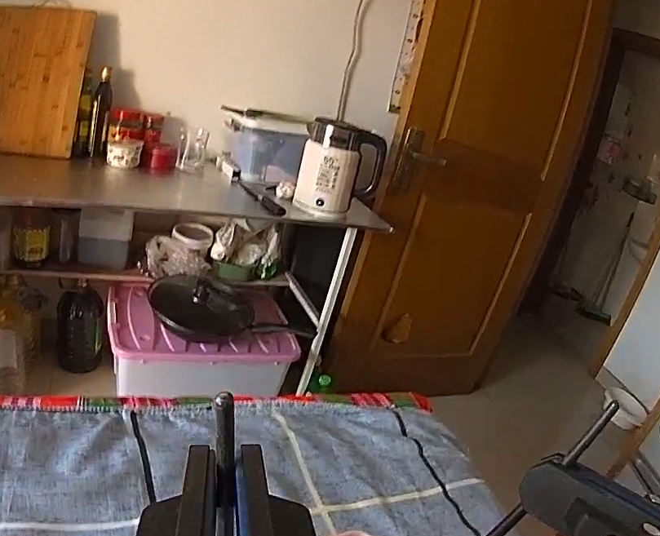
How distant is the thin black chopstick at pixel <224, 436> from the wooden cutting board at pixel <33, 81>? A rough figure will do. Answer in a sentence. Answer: The distance separating the wooden cutting board at pixel <33, 81> and the thin black chopstick at pixel <224, 436> is roughly 141 centimetres.
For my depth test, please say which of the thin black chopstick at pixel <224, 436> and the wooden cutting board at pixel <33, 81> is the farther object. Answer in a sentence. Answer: As for the thin black chopstick at pixel <224, 436> and the wooden cutting board at pixel <33, 81>, the farther away is the wooden cutting board.
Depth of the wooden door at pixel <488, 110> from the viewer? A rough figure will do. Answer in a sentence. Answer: The depth at the wooden door at pixel <488, 110> is 145 centimetres.
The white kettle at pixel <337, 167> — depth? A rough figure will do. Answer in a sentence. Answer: From the lens, the white kettle at pixel <337, 167> is about 123 centimetres away.
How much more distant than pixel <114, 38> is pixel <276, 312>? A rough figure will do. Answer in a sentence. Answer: The camera's distance to pixel <276, 312> is greater than its distance to pixel <114, 38> by 30 centimetres.
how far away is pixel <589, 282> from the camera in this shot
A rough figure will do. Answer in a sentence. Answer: The distance between the lens and pixel <589, 282> is 359 centimetres.
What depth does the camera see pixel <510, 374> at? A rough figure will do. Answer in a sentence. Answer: The depth at pixel <510, 374> is 239 centimetres.
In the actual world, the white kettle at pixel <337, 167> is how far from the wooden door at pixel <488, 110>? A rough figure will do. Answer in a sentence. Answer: The direct distance between the white kettle at pixel <337, 167> and the wooden door at pixel <488, 110> works out to 58 centimetres.
